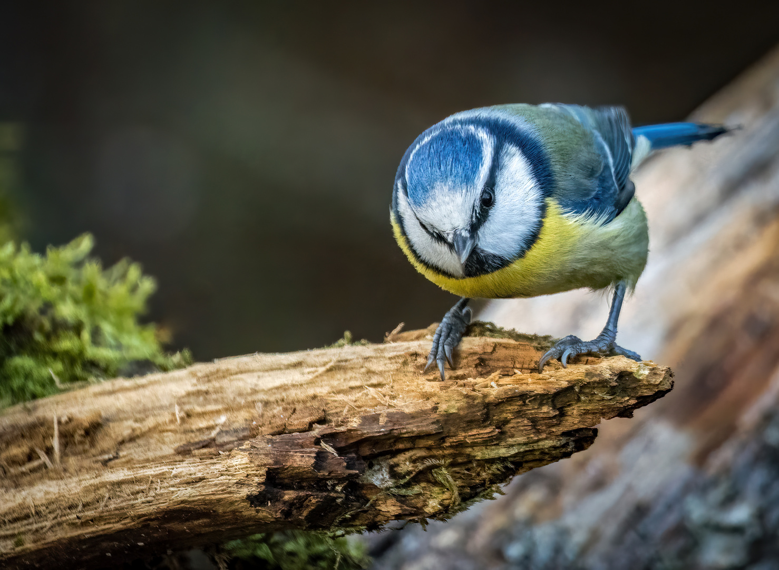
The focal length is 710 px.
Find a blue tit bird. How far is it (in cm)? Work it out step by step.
Position in the image: (528, 209)
Edge pixels: (399, 244), (727, 129)
Apparent span = √((727 − 399)² + (244 − 129)²) = 348 px
Physical span ≈ 7.6 cm
Depth = focal length × physical span / apparent span = 710 × 7.6 / 348 = 15.5 cm
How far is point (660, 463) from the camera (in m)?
0.183
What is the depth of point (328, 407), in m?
0.140
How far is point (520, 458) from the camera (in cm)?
12.9
